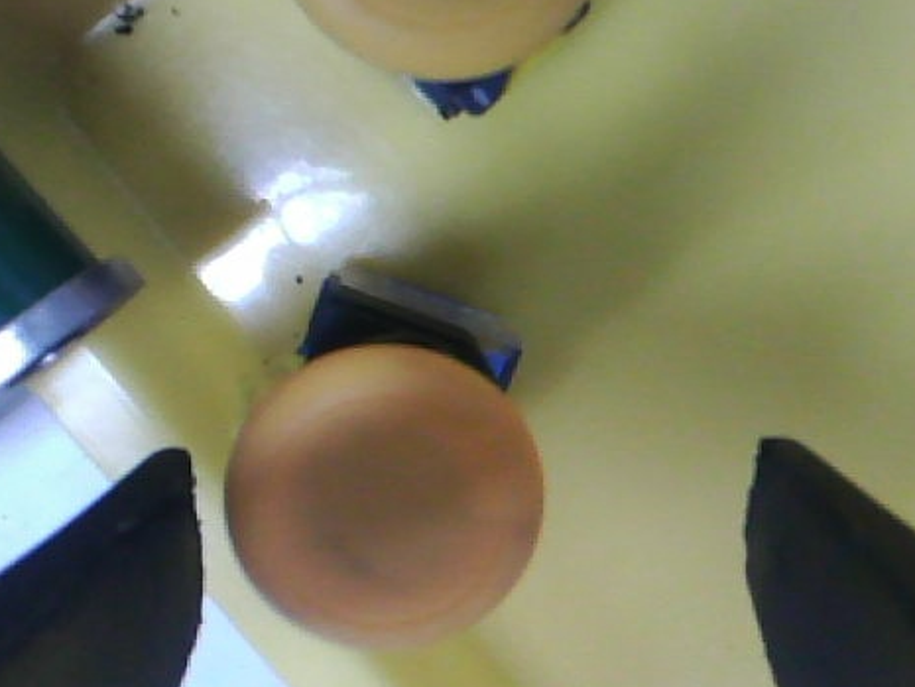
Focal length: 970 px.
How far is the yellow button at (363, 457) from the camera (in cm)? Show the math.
Actual size ≈ 3.9 cm
Endpoints: (257, 405), (536, 544)
Size in the image = √((536 − 257)² + (544 − 405)²) = 312 px
Distance = focal length × actual size / size in the image = 970 × 3.9 / 312 = 12.1 cm
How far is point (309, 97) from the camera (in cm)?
18.1
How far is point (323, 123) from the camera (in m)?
0.182
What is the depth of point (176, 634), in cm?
10.3
